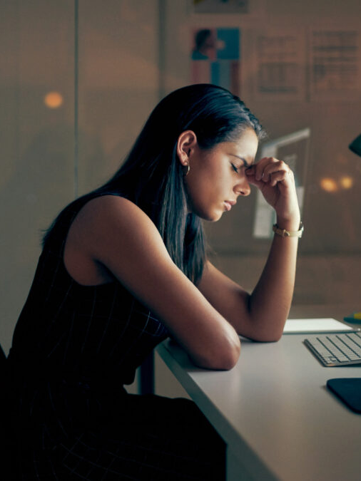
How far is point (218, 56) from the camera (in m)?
2.32
